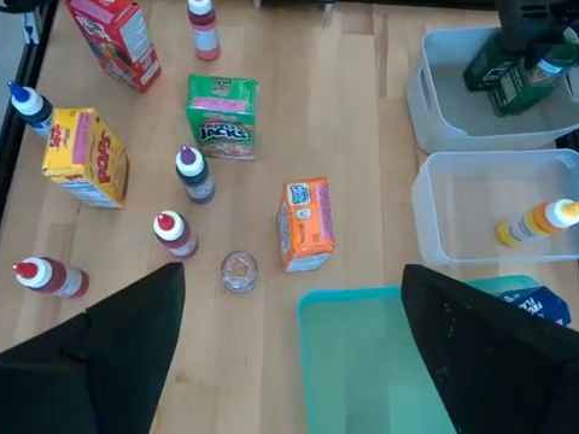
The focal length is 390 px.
if the hand moves 60 cm straight ahead, does it still fall short of the yellow bottle
Write 1 for yes and 0 for no.
Answer:
0
Is the gripper currently to the right of the yellow cereal carton at x=85, y=158, so that it must move left? Write 1 for yes and 0 for no.
Answer:
1
side-to-side offset of the yellow bottle from fingertips
Answer:
right 28.8 cm
